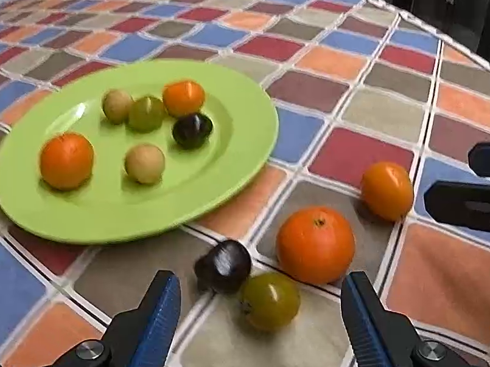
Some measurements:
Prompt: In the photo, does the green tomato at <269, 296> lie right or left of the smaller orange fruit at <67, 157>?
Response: right

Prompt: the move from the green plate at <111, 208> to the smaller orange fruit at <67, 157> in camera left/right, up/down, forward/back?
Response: left: 1.3in, up: 1.3in, forward: 0.1in

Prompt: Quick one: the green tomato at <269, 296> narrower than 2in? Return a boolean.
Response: true

